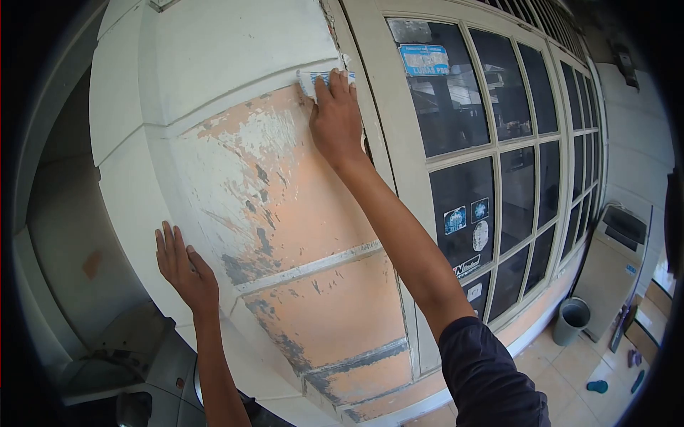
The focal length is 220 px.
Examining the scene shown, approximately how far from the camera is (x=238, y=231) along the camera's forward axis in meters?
0.343

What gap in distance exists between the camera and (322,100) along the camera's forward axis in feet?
0.864

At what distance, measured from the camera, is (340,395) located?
1.971 feet

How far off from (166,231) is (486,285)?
827 millimetres

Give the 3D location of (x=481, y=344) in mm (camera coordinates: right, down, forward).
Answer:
(146, 133, 179)

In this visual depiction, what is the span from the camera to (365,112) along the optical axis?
33.5 cm

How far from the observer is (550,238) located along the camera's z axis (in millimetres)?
678

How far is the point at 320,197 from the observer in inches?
14.11

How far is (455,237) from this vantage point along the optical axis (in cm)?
49.3

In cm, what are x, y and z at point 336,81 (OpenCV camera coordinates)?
(-1.8, -21.6, 28.6)

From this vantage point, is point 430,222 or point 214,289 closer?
point 214,289

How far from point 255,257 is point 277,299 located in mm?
101

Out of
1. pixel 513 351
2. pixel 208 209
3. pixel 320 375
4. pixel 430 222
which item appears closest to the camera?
pixel 208 209

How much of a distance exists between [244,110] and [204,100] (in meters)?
0.081

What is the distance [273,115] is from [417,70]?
0.288 m

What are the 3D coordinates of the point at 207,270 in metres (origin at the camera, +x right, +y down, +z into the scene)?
(-0.212, 0.072, 0.275)

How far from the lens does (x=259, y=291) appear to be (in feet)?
1.289

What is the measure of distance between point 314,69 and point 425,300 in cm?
38.1

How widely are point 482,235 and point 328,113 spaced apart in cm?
49.6

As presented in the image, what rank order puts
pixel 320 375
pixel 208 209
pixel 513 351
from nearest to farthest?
1. pixel 208 209
2. pixel 320 375
3. pixel 513 351

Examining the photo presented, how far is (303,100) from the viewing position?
30.0 centimetres

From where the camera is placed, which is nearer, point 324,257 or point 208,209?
point 208,209

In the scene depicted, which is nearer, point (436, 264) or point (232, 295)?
point (436, 264)
